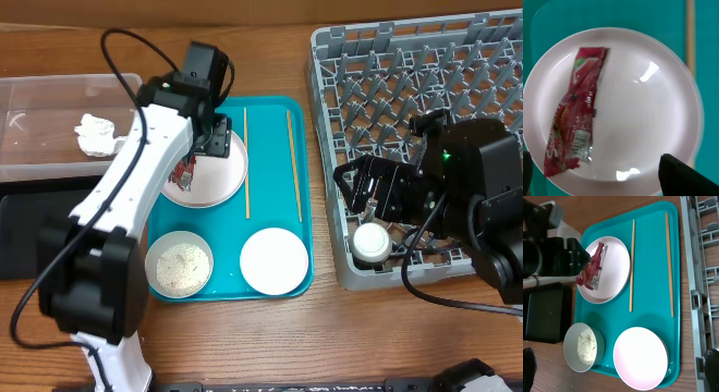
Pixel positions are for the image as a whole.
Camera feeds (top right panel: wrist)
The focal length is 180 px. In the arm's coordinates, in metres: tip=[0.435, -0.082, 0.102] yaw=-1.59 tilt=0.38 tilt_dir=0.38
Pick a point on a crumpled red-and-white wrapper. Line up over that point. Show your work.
Crumpled red-and-white wrapper: pixel (574, 114)
Spot straight below the gripper: (609, 118)
Error right in the picture ≈ -0.034 m
Error up in the picture ≈ 0.008 m
Picture right, in the arm's axes = (cos(yaw), sin(yaw)) = (cos(-1.59), sin(-1.59)) = (-0.019, -1.000)
Picture up, in the arm's axes = (-sin(yaw), cos(yaw)) = (1.000, -0.019)
Move = error right × picture right + error up × picture up = -0.034 × (-0.019, -1.000) + 0.008 × (1.000, -0.019) = (0.009, 0.034) m
Goal = tip + move = (0.435, -0.082) + (0.009, 0.034) = (0.444, -0.048) m
Distance to move = √(0.009² + 0.034²) = 0.035 m
Lined up before moving (within 0.02 m)? 0.035 ≥ 0.02, so no
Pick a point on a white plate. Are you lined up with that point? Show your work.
White plate: pixel (640, 109)
Spot straight below the gripper: (609, 118)
Error right in the picture ≈ 0.034 m
Error up in the picture ≈ 0.013 m
Picture right, in the arm's axes = (cos(yaw), sin(yaw)) = (cos(-1.59), sin(-1.59)) = (-0.019, -1.000)
Picture up, in the arm's axes = (-sin(yaw), cos(yaw)) = (1.000, -0.019)
Move = error right × picture right + error up × picture up = 0.034 × (-0.019, -1.000) + 0.013 × (1.000, -0.019) = (0.012, -0.034) m
Goal = tip + move = (0.435, -0.082) + (0.012, -0.034) = (0.447, -0.116) m
Distance to move = √(0.012² + (-0.034)²) = 0.036 m
Lined up (within 0.02 m)? 0.036 ≥ 0.02, so no
